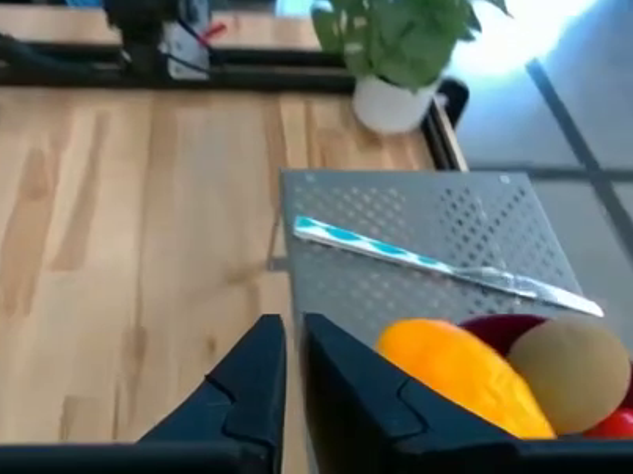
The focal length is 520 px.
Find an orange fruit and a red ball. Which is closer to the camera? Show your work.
Orange fruit: pixel (442, 357), depth ≈ 21.7 cm
Red ball: pixel (627, 422), depth ≈ 24.5 cm
Depths: 21.7 < 24.5
Answer: orange fruit
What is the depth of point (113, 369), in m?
0.458
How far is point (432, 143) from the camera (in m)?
0.648
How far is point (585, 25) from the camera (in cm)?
245.3
